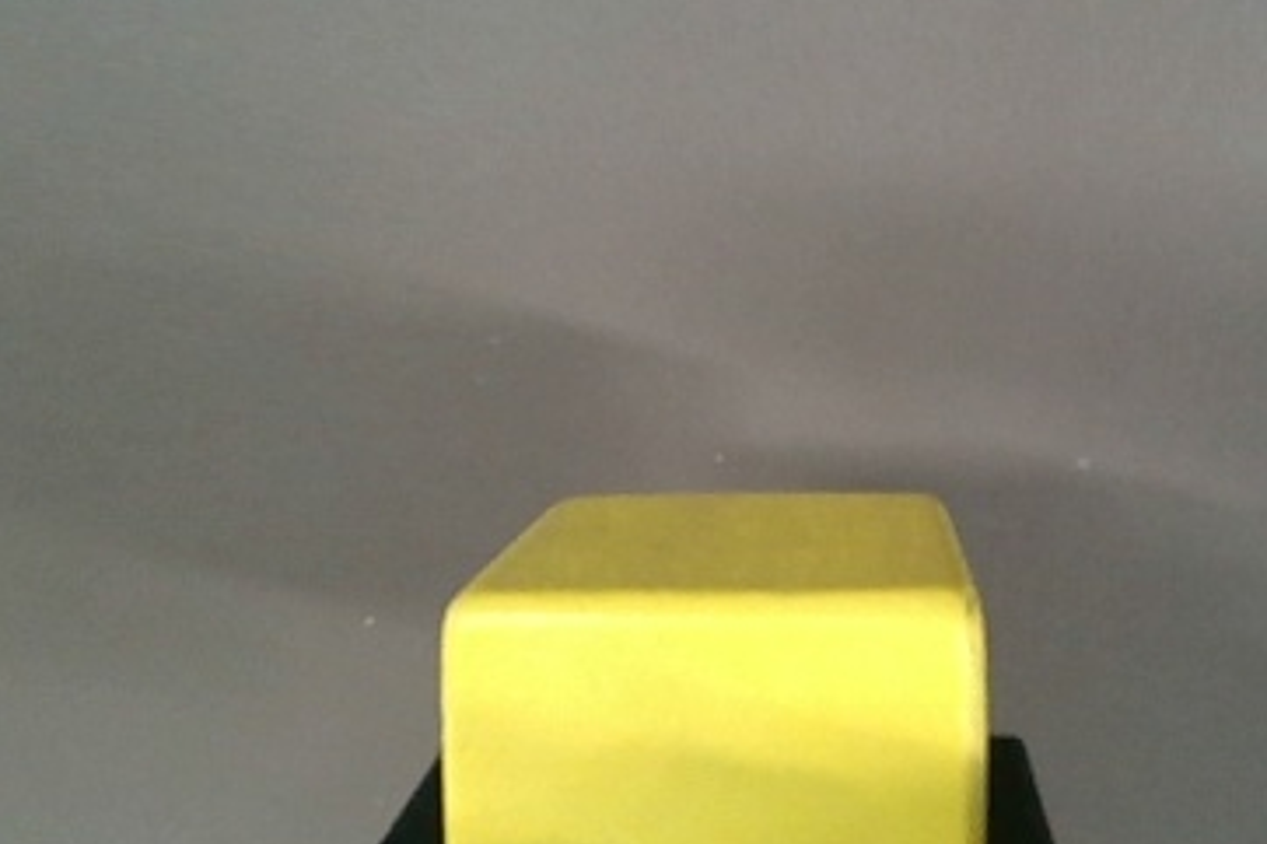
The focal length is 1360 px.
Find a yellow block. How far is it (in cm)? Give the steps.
Location: (722, 716)
Opposite edges: (446, 801), (981, 801)
Size in pixels = 981 - 446 = 535 px
Actual size ≈ 5.0 cm
Depth = focal length * actual size / size in pixels = 1360 * 5.0 / 535 = 12.7 cm
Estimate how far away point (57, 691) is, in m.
0.25
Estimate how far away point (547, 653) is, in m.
0.12
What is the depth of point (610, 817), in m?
0.12
